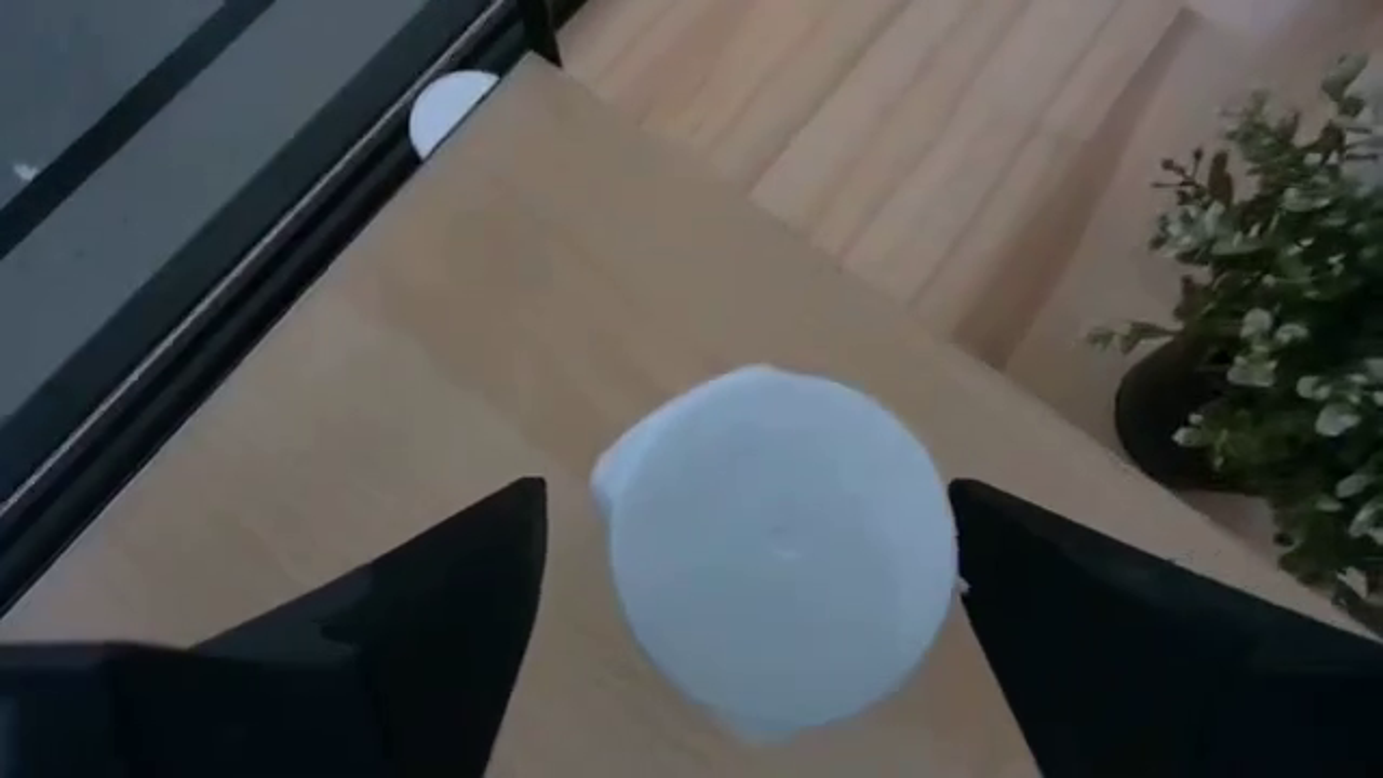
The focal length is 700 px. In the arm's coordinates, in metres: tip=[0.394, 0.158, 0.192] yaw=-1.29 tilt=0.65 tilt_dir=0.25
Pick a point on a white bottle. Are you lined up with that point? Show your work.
White bottle: pixel (772, 550)
Spot straight below the gripper: (760, 517)
Error right in the image ≈ -0.001 m
Error up in the image ≈ -0.007 m
Image right, in the arm's axes = (cos(yaw), sin(yaw)) = (cos(-1.29), sin(-1.29)) = (0.277, -0.961)
Image up, in the arm's axes = (-sin(yaw), cos(yaw)) = (0.961, 0.277)
Move = error right * image right + error up * image up = -0.001 * (0.277, -0.961) + (-0.007) * (0.961, 0.277) = (-0.007, -0.001) m
Target = tip + move = (0.394, 0.158) + (-0.007, -0.001) = (0.387, 0.157) m
Distance to move = sqrt((-0.007)^2 + (-0.001)^2) = 0.007 m
Lined up (within 0.02 m)? 0.007 < 0.02, so yes
